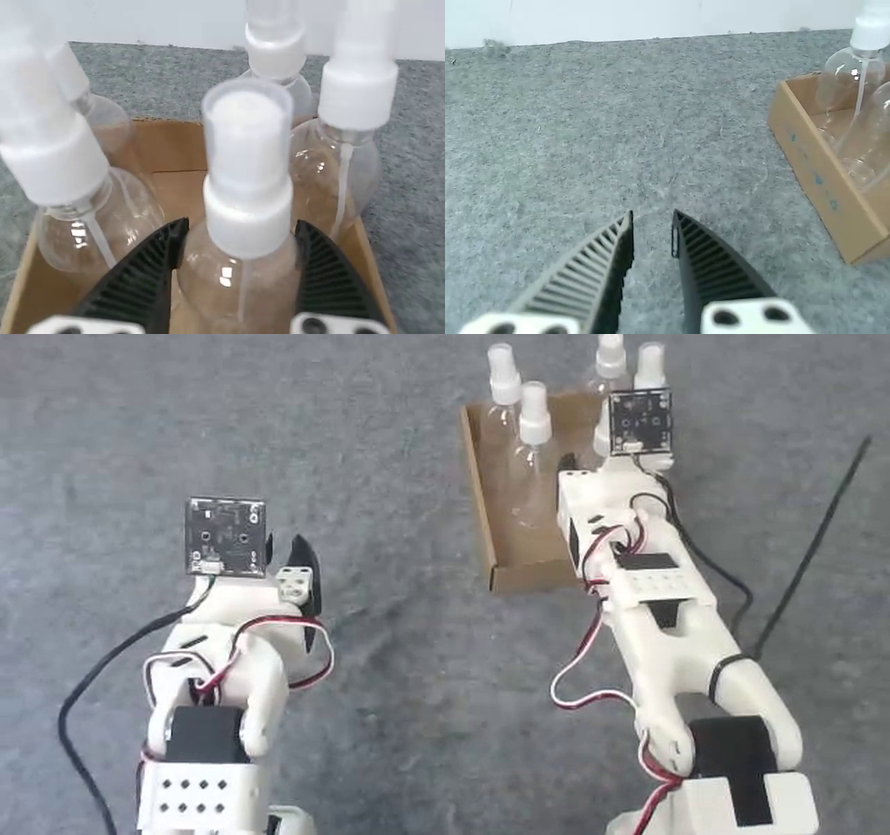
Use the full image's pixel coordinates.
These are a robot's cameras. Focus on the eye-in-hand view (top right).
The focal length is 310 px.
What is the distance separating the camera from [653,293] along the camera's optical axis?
0.220m

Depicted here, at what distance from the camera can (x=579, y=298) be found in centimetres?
8.5

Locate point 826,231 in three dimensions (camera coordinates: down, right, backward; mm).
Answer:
(48, 124, -244)

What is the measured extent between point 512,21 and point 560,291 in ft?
1.323

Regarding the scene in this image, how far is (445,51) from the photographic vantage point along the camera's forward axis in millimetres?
400

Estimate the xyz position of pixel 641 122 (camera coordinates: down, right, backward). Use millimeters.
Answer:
(-47, -25, -310)

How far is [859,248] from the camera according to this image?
21.1 centimetres

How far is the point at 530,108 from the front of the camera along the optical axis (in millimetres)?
330

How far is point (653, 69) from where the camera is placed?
359 millimetres

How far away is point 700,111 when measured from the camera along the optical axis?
320 millimetres

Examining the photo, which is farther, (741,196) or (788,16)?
(788,16)

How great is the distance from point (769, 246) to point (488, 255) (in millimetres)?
220

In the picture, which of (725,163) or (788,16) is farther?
(788,16)

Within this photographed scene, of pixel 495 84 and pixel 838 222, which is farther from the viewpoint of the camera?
pixel 495 84

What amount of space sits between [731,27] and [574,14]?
0.649ft

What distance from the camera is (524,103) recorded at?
334 millimetres

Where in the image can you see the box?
(825, 181)

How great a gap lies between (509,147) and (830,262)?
0.296 meters
